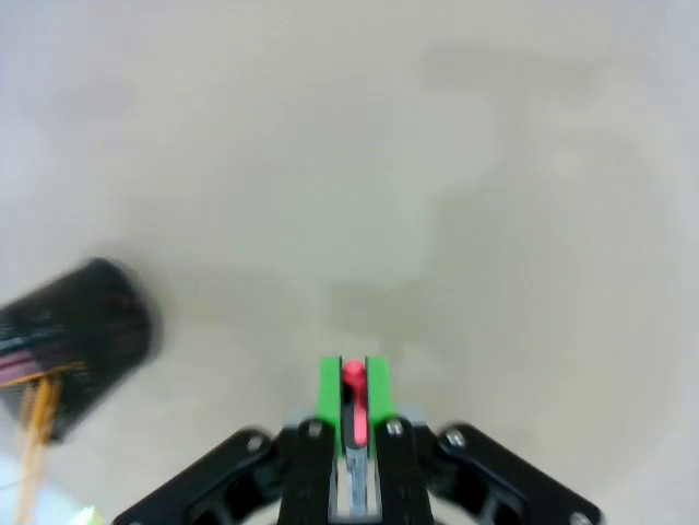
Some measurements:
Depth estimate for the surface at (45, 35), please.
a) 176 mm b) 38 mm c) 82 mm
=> a)
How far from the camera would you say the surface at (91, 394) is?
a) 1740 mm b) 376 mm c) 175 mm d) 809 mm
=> c)
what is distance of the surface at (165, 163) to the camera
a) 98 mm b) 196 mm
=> b)
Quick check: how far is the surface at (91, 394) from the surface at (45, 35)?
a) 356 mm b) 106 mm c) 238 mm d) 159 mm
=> c)
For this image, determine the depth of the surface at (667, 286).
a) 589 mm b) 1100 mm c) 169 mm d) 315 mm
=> c)
